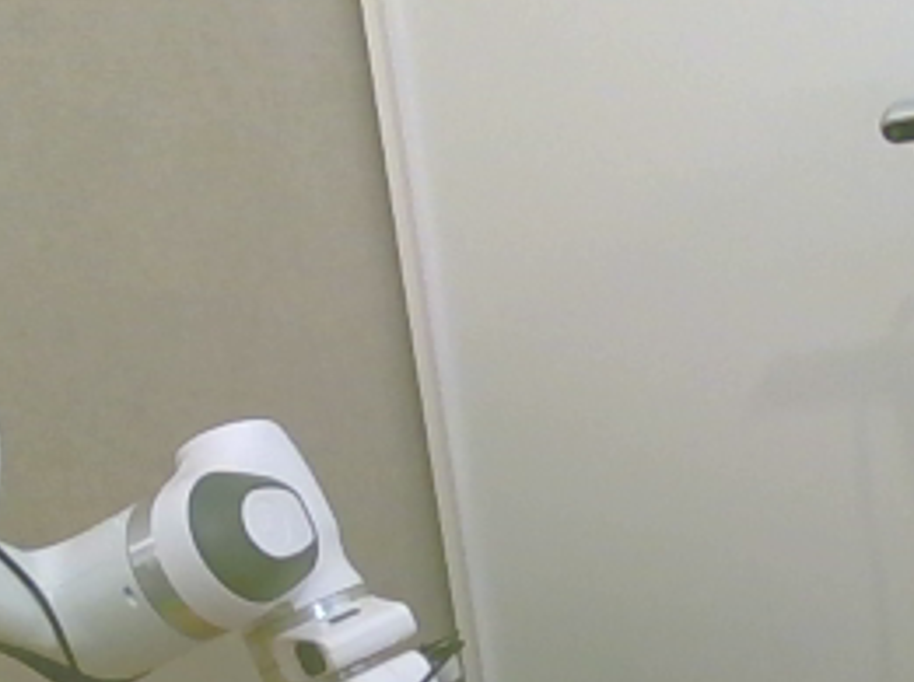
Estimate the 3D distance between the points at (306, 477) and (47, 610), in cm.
18.5
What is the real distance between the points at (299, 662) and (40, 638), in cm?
15.4
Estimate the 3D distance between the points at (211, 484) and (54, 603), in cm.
11.9
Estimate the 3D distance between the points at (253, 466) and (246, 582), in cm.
10.0
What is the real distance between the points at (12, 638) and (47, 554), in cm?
6.5
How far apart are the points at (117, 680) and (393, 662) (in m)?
0.17
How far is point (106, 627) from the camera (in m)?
0.81
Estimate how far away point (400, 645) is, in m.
0.86
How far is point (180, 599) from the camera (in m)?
0.80
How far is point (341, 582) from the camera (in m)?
0.89
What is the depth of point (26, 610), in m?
0.79
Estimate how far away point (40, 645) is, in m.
0.81
